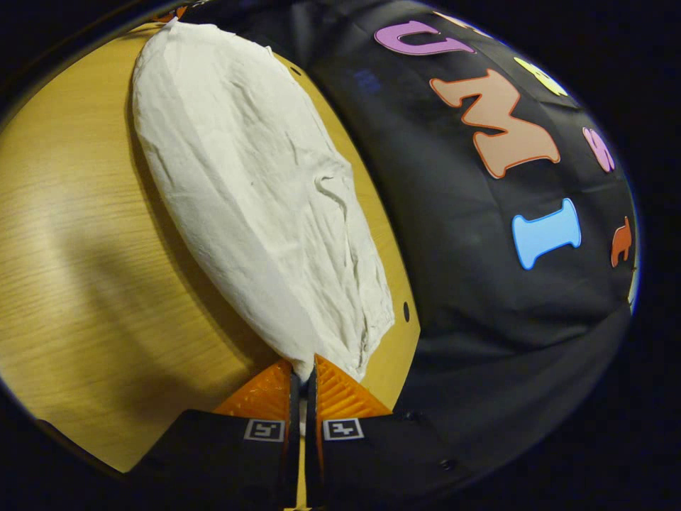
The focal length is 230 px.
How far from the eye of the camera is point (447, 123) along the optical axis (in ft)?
1.75

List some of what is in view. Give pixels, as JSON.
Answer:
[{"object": "table", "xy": [59, 270]}]

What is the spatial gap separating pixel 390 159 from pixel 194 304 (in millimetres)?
737

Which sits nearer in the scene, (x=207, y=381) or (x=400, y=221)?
(x=207, y=381)

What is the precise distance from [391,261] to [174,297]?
557 mm

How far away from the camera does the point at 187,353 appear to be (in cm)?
9.4

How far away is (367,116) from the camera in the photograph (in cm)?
65.6

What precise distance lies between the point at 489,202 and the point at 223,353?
0.73 m

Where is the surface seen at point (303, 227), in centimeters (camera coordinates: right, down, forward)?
(-3.5, -3.1, 21.7)

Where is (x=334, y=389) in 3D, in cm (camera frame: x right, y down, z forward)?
(0.0, 7.0, 8.9)

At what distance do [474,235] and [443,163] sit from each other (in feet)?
0.85

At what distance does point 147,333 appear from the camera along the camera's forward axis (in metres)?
0.08

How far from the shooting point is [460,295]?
26.35 inches

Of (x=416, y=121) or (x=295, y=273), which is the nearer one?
(x=295, y=273)

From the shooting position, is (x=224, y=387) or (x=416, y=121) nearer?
(x=224, y=387)

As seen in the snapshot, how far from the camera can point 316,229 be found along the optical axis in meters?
0.23

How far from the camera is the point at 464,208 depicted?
602 millimetres

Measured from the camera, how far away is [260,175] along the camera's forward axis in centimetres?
18.9
